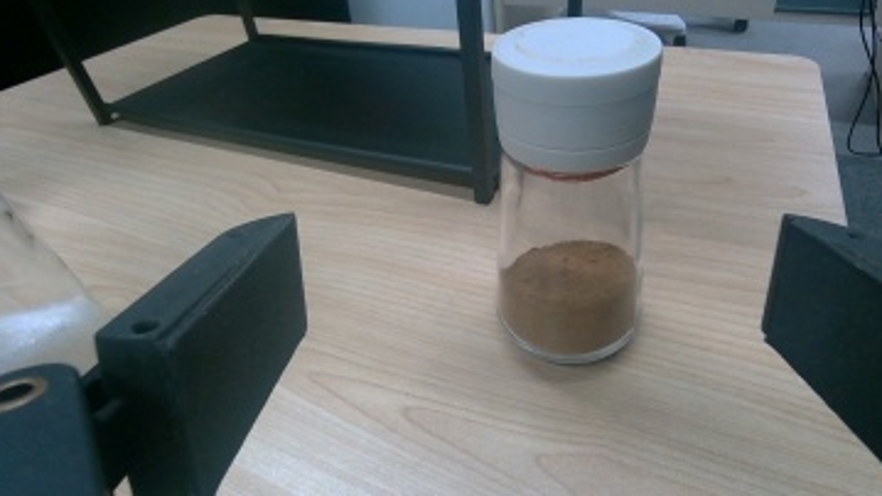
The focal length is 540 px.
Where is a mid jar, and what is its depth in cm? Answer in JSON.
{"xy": [571, 212], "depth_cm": 20.3}
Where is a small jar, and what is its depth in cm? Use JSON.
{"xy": [576, 69], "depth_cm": 17.2}
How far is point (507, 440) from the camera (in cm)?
22.3
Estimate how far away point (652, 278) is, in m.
0.298
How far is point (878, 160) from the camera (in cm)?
148.5
